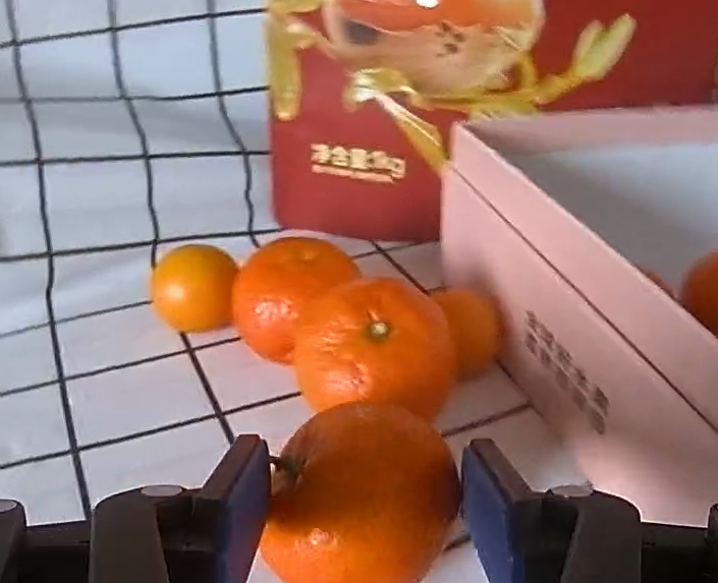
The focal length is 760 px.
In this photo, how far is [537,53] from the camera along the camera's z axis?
293mm

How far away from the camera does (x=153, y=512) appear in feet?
0.311

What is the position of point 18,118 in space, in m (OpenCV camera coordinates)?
(-0.144, -0.072, 0.293)

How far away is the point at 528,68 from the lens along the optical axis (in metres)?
0.295

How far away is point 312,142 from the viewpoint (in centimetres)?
32.6

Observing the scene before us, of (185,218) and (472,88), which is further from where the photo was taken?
(185,218)

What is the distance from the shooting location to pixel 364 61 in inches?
11.90

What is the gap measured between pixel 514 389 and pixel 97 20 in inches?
9.66

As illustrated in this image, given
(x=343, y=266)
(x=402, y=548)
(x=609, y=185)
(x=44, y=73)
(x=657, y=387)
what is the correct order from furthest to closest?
(x=44, y=73), (x=609, y=185), (x=343, y=266), (x=657, y=387), (x=402, y=548)

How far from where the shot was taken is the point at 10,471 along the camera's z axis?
0.210m

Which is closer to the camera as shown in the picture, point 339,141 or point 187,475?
point 187,475

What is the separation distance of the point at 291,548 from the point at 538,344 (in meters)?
0.115

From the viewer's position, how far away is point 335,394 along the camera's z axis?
0.208 m

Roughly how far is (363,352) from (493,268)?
2.67 inches

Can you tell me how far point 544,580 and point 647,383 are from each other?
0.276ft

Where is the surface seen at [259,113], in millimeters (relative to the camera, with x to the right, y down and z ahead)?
(-49, -86, 361)

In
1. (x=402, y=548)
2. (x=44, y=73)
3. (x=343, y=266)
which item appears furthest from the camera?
(x=44, y=73)

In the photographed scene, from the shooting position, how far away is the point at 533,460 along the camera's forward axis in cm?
21.8

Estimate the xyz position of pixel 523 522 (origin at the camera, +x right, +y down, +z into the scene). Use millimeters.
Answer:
(24, 33, 104)

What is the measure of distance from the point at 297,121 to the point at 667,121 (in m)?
0.158

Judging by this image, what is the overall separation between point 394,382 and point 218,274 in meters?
0.088

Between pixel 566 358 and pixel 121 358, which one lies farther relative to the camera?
pixel 121 358

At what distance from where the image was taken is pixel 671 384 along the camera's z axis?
165 mm
